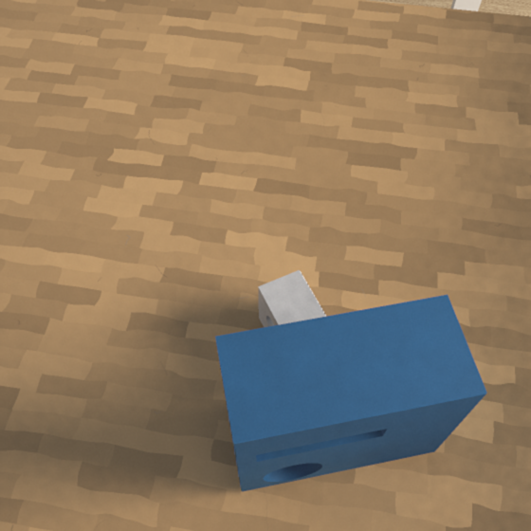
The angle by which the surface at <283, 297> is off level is 0 deg.
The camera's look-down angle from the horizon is 59 deg.
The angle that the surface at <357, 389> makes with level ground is 0 deg.
